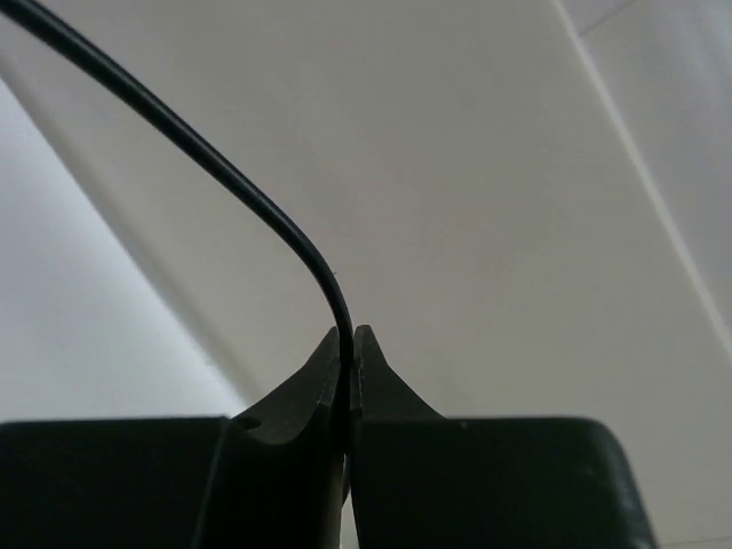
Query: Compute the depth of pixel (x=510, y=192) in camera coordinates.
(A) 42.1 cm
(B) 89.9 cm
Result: A
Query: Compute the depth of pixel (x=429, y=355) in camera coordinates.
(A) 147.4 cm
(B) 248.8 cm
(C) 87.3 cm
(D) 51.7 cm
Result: D
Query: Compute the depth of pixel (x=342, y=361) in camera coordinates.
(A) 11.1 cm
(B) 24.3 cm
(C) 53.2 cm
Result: A
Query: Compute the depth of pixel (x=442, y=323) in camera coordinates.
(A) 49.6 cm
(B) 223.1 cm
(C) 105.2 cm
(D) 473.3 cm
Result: A
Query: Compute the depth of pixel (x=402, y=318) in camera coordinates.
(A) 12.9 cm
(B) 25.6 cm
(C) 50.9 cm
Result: C
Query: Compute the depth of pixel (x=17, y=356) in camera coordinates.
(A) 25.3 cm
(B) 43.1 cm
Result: B
